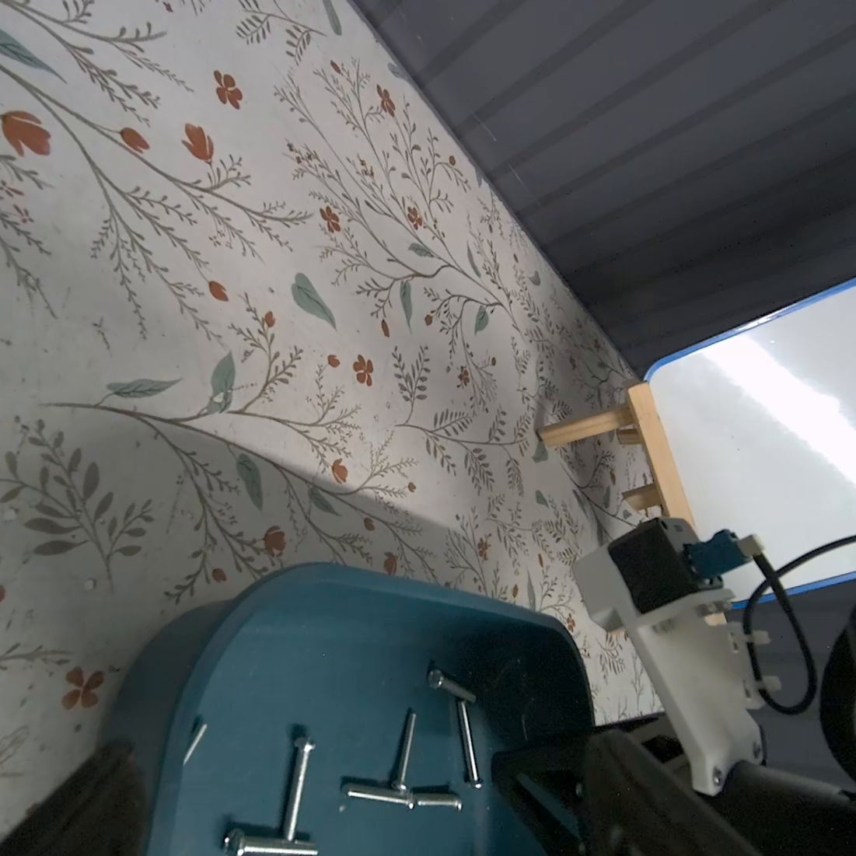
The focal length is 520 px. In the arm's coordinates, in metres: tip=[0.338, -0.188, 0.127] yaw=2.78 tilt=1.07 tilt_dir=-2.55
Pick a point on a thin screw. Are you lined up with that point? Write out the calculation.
Thin screw: at (301, 743)
Where the gripper would land if lowered vertically: (118, 718)
Gap right in the image ≈ 0.075 m
Gap up in the image ≈ -0.013 m
Image right, in the arm's axes = (cos(yaw), sin(yaw)) = (cos(2.78), sin(2.78)) = (-0.935, 0.354)
Image up, in the arm's axes = (-sin(yaw), cos(yaw)) = (-0.354, -0.935)
Move = gap right · image right + gap up · image up = 0.075 · (-0.935, 0.354) + (-0.013) · (-0.354, -0.935) = (-0.066, 0.039) m
Goal = tip + move = (0.338, -0.188) + (-0.066, 0.039) = (0.272, -0.149) m
Length of the move = √((-0.066)² + 0.039²) = 0.077 m
Lined up (within 0.02 m)? 0.077 ≥ 0.02, so no
